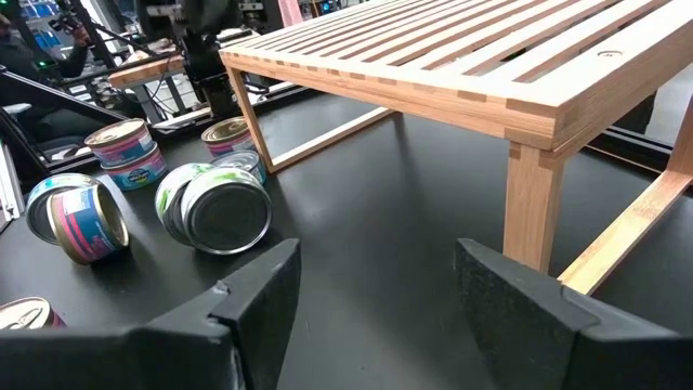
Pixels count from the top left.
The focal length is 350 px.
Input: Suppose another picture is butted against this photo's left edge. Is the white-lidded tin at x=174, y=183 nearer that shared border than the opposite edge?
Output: Yes.
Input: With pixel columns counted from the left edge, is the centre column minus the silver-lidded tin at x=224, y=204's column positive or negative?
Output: Positive.
